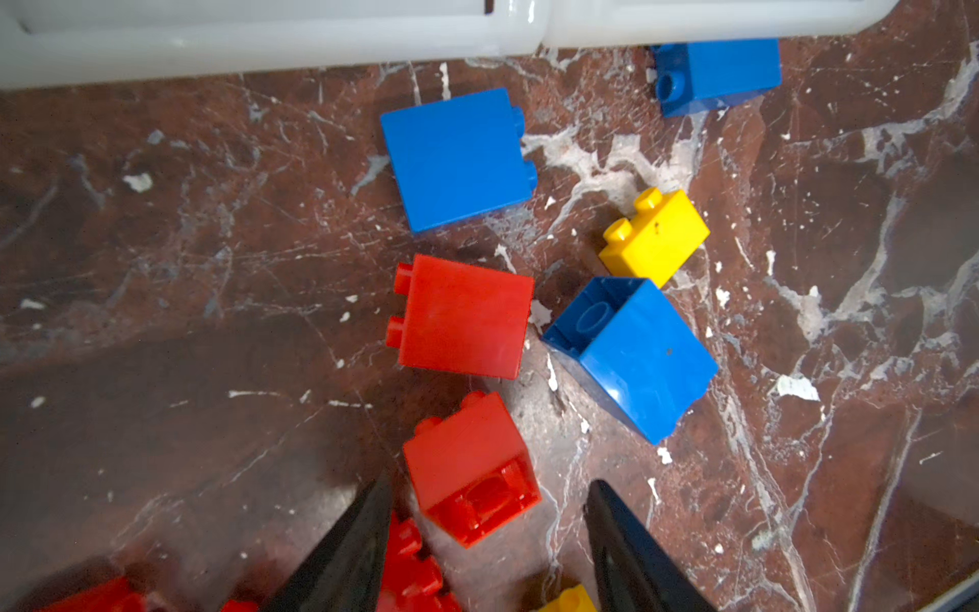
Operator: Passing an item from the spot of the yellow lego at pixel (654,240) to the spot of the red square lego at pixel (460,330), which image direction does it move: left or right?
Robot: left
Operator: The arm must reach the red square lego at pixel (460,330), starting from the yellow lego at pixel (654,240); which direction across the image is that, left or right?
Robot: left
